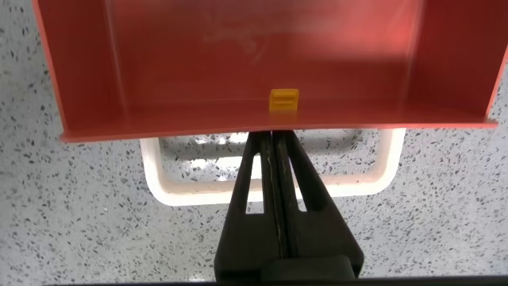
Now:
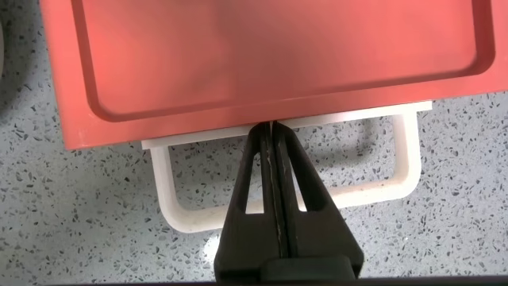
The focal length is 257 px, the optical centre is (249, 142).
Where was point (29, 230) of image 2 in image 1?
out of view
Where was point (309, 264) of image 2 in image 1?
on the gripper
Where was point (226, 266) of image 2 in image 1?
on the gripper
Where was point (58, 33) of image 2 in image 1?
out of view
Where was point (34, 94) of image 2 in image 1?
out of view
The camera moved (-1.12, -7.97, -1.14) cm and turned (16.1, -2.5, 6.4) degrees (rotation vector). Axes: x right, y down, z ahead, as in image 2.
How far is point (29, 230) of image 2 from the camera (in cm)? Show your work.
Match in image 1: out of view, so can't triangulate
Depth by eye ≈ 17.1 cm
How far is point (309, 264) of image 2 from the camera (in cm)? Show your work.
Match in image 1: it moves with the camera, so can't triangulate
Depth by eye ≈ 6.1 cm
